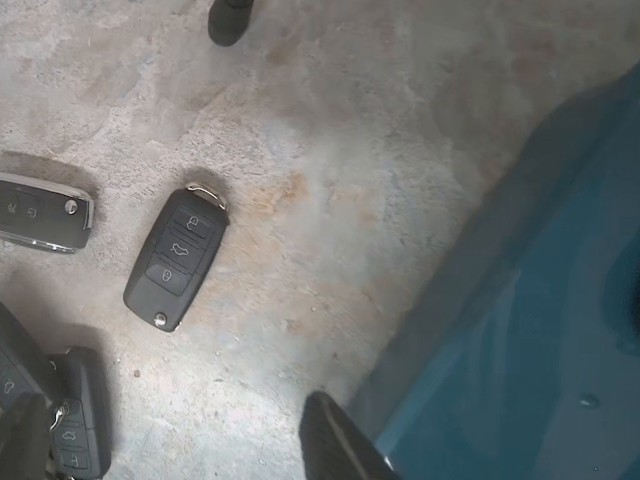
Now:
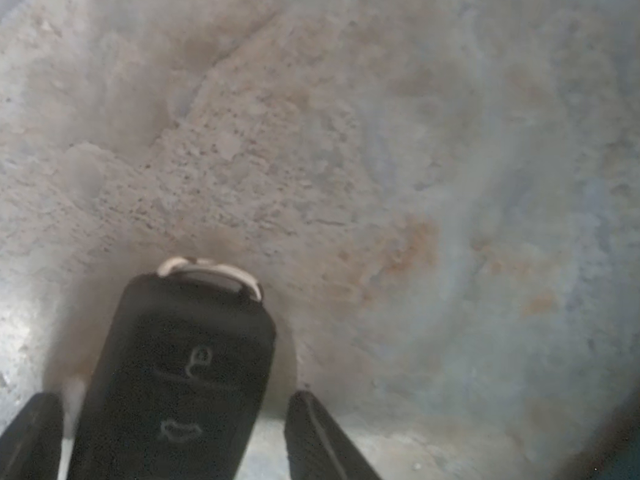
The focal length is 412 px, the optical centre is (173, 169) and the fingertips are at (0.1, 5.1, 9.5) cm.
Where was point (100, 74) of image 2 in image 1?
[158, 113]
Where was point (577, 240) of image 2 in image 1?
[381, 183]
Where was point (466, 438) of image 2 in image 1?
[339, 293]
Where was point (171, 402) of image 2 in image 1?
[177, 236]
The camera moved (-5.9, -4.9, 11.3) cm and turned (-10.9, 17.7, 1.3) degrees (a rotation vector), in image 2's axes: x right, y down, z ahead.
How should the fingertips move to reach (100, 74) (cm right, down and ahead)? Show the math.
Match in image 1: (158, 113)
Lens distortion: small
With the camera's turn undone = (158, 113) rotated by (10.9, -17.7, -1.3) degrees = (18, 25)
Parallax in x = 18 − 100 = -82 px
Pixels from centre = 18 − 173 = -155 px
Depth = (focal length × move right − pixels from centre × move ahead) / parallax = (412 × (-5.9) − (-155) × 11.3) / (-82) = (-2430.8 − (-1751.5)) / (-82) = -679.3 / (-82) = 8.3 cm
Right of the camera = (x − centre x) × depth / focal length = (100 − 173) × 8.3 / 412 = -1.5 cm
Down from the camera = (y − centre y) × depth / focal length = (74 − 169) × 8.3 / 412 = -1.9 cm
From the fingertips = (right, down, depth) − fingertips = (-1.5, -1.9, 8.3) − (0.1, 5.1, 9.5) = (-1.6, -7.0, -1.2) cm
Between the fingers? no
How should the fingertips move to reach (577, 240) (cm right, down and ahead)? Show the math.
Match in image 1: (381, 183)
Lens distortion: small
With the camera's turn undone = (381, 183) rotated by (10.9, -17.7, -1.3) degrees = (239, 103)
Parallax in x = 239 − 577 = -338 px
Pixels from centre = 239 − 173 = 66 px
Depth = (focal length × move right − pixels from centre × move ahead) / parallax = (412 × (-5.9) − 66 × 11.3) / (-338) = (-2430.8 − 745.8) / (-338) = -3176.6 / (-338) = 9.4 cm
Right of the camera = (x − centre x) × depth / focal length = (577 − 173) × 9.4 / 412 = 9.2 cm
Down from the camera = (y − centre y) × depth / focal length = (240 − 169) × 9.4 / 412 = 1.6 cm
From the fingertips = (right, down, depth) − fingertips = (9.2, 1.6, 9.4) − (0.1, 5.1, 9.5) = (9.1, -3.5, -0.1) cm
Between the fingers? no
